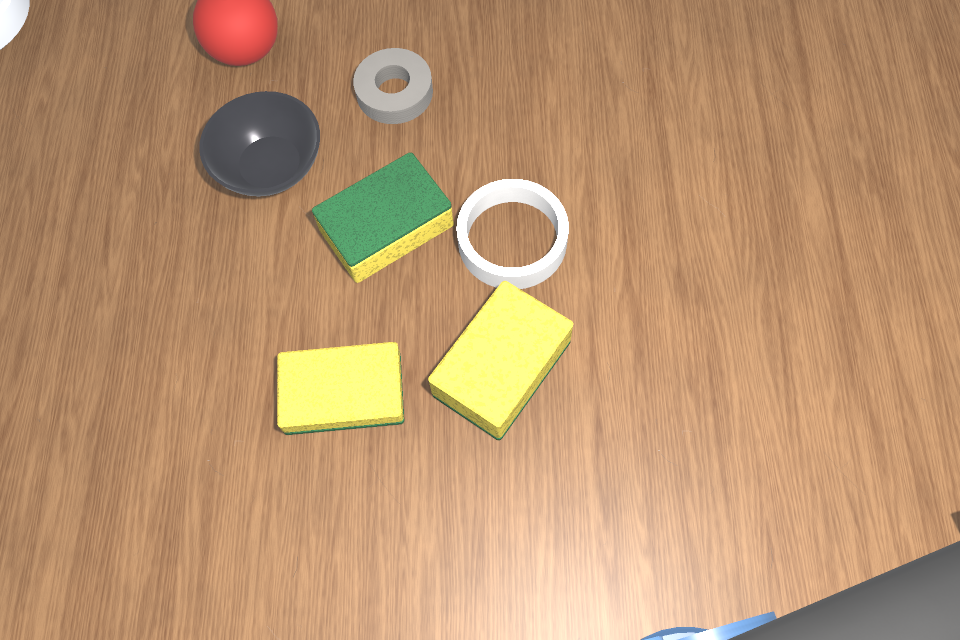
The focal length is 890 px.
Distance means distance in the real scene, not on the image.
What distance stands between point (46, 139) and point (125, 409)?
28.3cm

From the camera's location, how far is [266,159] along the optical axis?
2.605ft

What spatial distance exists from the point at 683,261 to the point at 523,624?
0.320 metres

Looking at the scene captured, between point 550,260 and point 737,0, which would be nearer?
point 550,260

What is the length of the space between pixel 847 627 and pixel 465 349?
1.232 feet

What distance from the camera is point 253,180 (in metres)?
0.786

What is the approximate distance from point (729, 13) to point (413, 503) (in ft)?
1.793

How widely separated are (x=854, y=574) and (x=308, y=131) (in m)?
0.565

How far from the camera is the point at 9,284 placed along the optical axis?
2.482ft

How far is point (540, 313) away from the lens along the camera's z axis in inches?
27.08

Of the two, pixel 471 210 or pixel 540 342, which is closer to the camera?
pixel 540 342

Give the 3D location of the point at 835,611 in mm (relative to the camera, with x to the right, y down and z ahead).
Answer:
(144, 118, 362)

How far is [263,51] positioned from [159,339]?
28.1cm

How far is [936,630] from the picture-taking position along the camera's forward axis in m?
0.355

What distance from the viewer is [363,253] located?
71.7 centimetres

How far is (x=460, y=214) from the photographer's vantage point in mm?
743

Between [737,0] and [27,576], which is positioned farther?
[737,0]

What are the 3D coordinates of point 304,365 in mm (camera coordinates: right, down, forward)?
(-136, 35, 693)

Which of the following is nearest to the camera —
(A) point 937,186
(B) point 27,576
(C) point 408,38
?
(B) point 27,576

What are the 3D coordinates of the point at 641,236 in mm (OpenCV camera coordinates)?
(137, -71, 756)

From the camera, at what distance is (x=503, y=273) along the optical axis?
28.33 inches

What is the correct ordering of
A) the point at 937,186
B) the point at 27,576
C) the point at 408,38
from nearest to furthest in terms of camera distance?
the point at 27,576 < the point at 937,186 < the point at 408,38

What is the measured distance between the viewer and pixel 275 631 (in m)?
0.638
